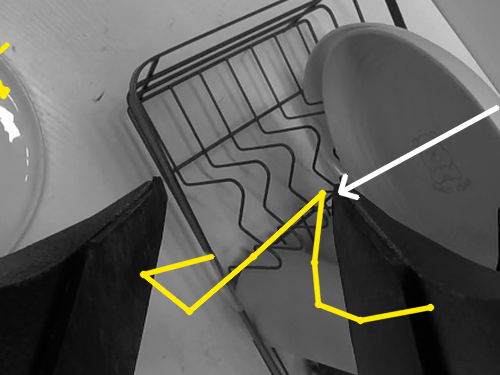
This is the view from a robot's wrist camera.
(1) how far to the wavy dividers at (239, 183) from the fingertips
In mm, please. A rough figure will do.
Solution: Roughly 272 mm
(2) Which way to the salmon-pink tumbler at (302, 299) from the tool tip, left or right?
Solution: Right
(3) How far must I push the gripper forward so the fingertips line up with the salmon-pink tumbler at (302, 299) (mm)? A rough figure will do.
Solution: Roughly 36 mm
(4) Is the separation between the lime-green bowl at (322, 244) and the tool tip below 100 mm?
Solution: No
